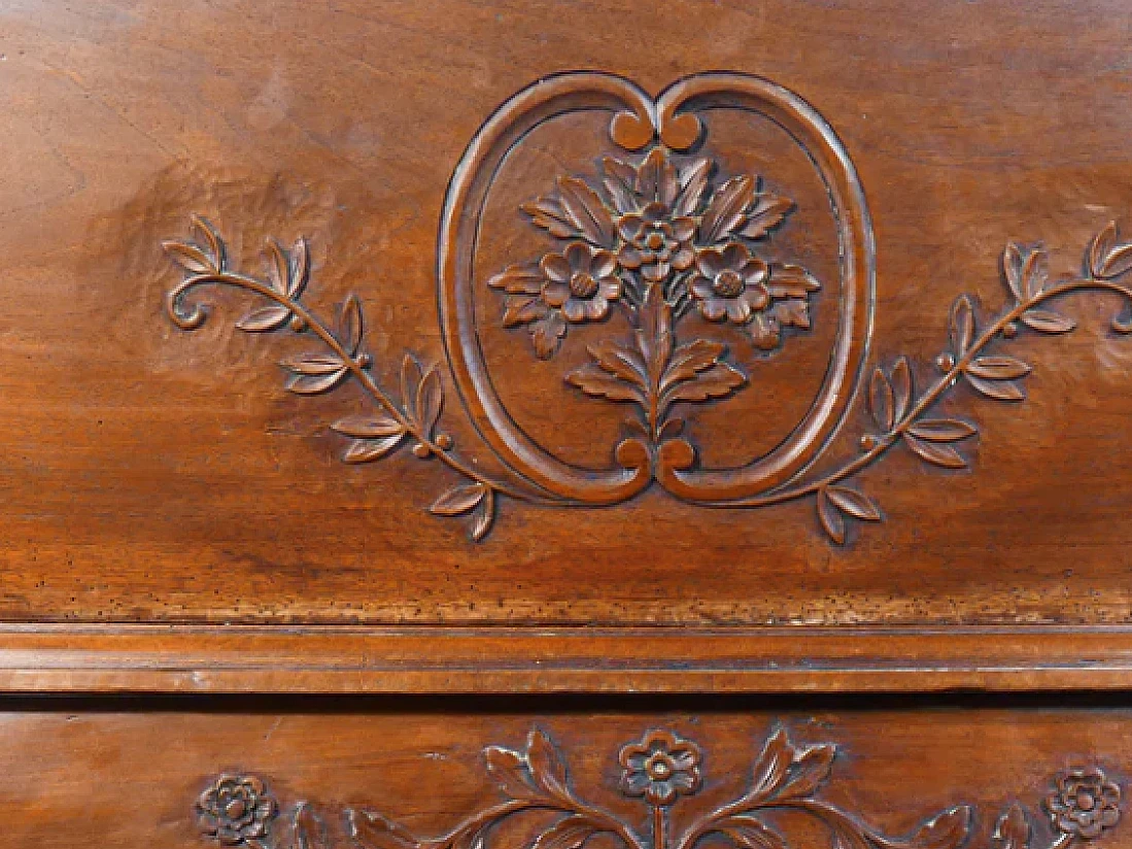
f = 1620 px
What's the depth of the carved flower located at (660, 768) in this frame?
About 75.8 centimeters from the camera.
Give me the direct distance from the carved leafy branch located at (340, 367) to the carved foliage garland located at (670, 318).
15.4 centimeters
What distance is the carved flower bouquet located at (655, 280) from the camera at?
Its depth is about 74.1 centimeters.
